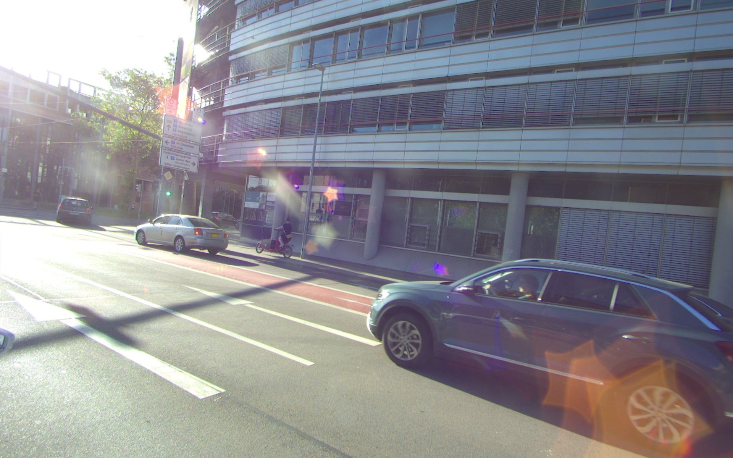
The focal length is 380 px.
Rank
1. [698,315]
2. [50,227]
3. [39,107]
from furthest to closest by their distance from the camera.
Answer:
[39,107] > [50,227] > [698,315]

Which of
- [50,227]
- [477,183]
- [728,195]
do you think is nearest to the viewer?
[728,195]

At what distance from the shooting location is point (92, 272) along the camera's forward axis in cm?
844

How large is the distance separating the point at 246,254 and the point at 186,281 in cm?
849

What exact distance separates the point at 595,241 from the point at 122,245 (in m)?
17.8

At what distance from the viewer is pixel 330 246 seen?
18393 mm

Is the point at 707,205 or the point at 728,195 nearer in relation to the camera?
the point at 728,195

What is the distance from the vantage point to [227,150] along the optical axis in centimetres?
2221

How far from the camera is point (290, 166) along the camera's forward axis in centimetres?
1911

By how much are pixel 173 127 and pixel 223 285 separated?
16726 mm

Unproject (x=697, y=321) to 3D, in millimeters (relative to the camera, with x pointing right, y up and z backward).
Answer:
(2968, -711, -3394)

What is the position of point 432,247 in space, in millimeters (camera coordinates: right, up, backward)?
(2767, -345, -16167)

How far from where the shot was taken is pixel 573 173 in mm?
13627

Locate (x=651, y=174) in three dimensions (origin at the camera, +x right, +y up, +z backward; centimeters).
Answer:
(871, 192, -1159)

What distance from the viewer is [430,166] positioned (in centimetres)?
1507

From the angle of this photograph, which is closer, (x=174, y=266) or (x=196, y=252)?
(x=174, y=266)

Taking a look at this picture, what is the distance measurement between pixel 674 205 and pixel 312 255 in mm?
14105

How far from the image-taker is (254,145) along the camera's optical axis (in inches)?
815

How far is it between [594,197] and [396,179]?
25.8 feet

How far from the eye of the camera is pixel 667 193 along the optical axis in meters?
12.3

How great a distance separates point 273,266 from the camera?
14751 mm

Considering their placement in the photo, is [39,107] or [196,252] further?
[39,107]

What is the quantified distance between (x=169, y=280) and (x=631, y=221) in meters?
14.1
